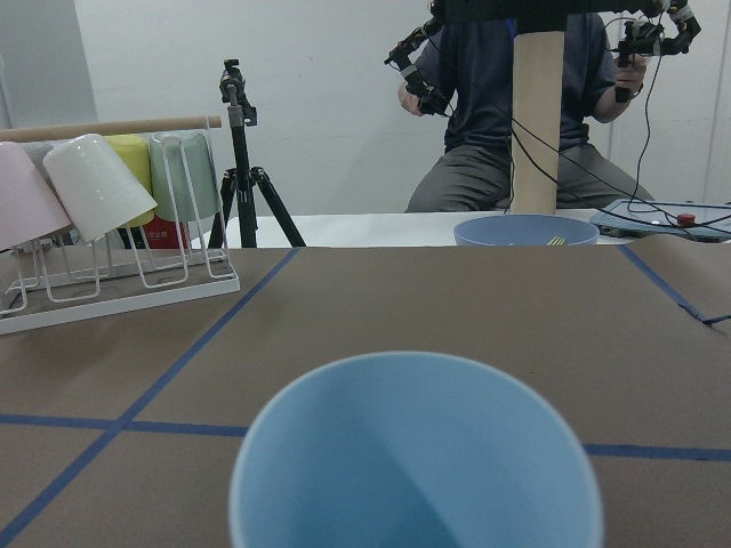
Estimate the camera's range to the spot at pixel (394, 267). (in cm)
60.0 cm
Is the separation between the spot at pixel (586, 420) and the camera under 46 cm?
Yep
Find the distance between the spot at pixel (38, 363) and the camera. (in cm)
41.8 cm
Camera-to-spot at pixel (709, 111) range? (in cm)
226.6 cm
The spot at pixel (479, 271) — depth? (in cm)
57.0 cm
Depth reading at the spot at pixel (538, 163)? (in cm)
118.8 cm
Camera-to-spot at pixel (128, 418) range? (in cm)
33.6 cm
How much is the distance from the spot at pixel (709, 111) to the spot at pixel (128, 418)? (in cm)
264.6 cm
